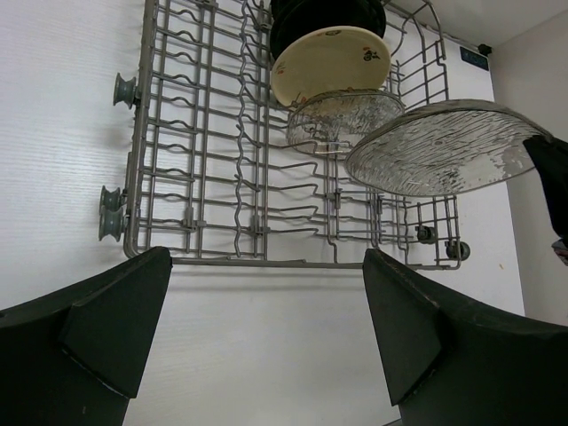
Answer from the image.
Along the depth axis, the cream-tan spotted plate at (331, 65) lies beyond the point at (62, 317) by 36.2 centimeters.
Measured in 3D, the distance from the point at (486, 413) to the point at (269, 322) is 39.0 centimeters.
The photo places the point at (193, 402) at a depth of 38.1 centimeters.
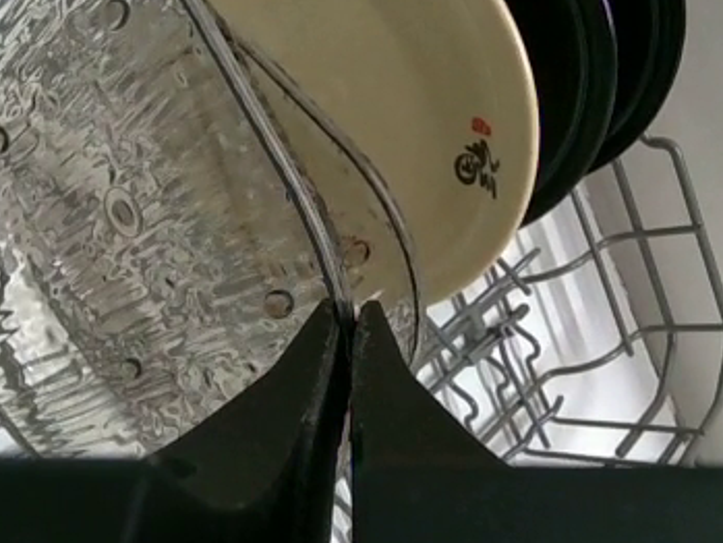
Along the depth axis, the point at (692, 5) lies beyond the point at (436, 5) by 15.2 centimeters.
Measured in 3D, the distance from the point at (44, 282) to the point at (96, 297) is 1.8 centimeters.
The photo places the point at (566, 388) at a depth of 46.5 centimeters.
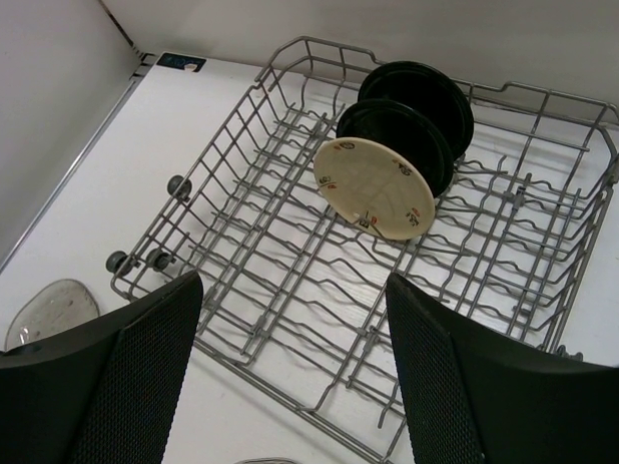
Along the depth axis, the point at (19, 289) lies beyond the point at (337, 370) by 16.8 centimeters.
Measured in 3D, the distance from the point at (245, 409) to the cream plate at (375, 187) is 29.9 centimeters.
The photo places the cream plate at (375, 187) at a depth of 45.8 centimeters.
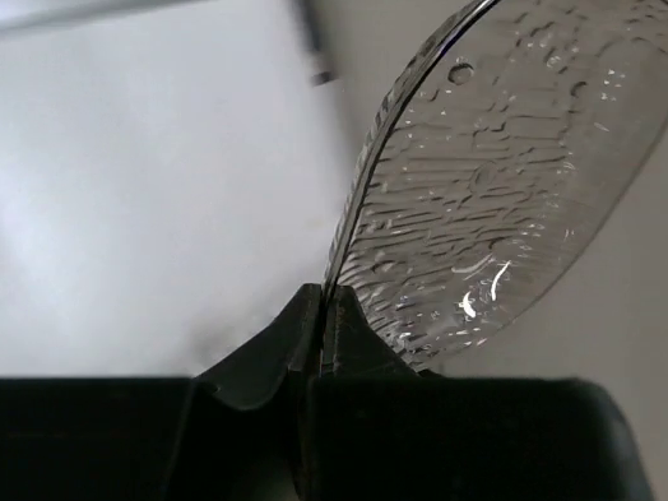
Along the depth axis, the point at (602, 194) lies beyond the point at (394, 258) by 3.5 centimeters.
Measured in 3D, the distance from the point at (430, 193) to the point at (602, 194) is 9.0 centimeters.
The photo places the point at (316, 249) at a depth of 64.6 centimeters.
